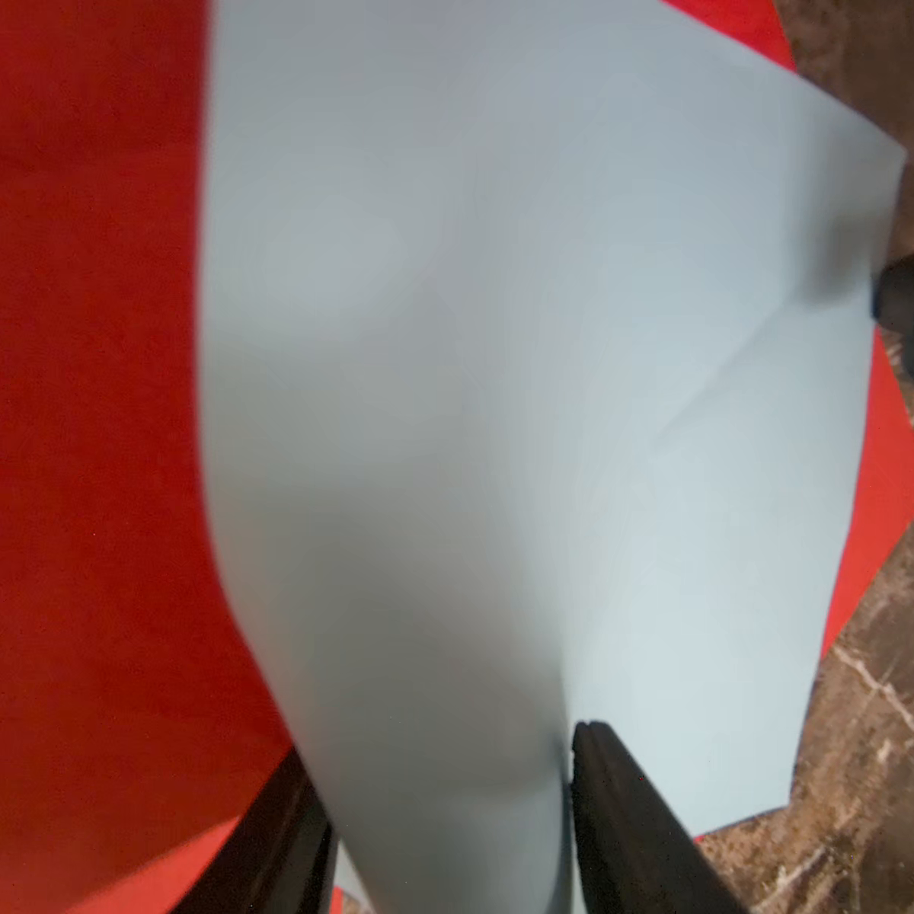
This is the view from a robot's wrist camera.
Looking at the image, how far left or right of the fingertips is the sheet at pixel (656, 394) (centimeters)? Format: JSON Use signs: + is right.
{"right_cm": 4.2}
With 7 centimetres more along my pointing direction, would I still be short of the sheet at pixel (656, 394)? Format: JSON
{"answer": false}
In the wrist camera image, does the gripper need to move up or down to point straight at the sheet at pixel (656, 394)? Format: JSON
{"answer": "up"}
